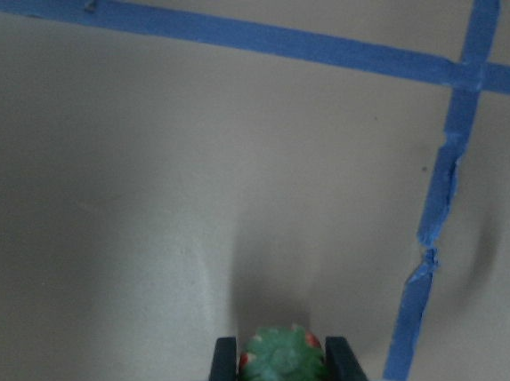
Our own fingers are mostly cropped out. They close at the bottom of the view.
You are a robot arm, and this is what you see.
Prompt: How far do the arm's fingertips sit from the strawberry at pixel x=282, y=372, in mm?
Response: 27 millimetres

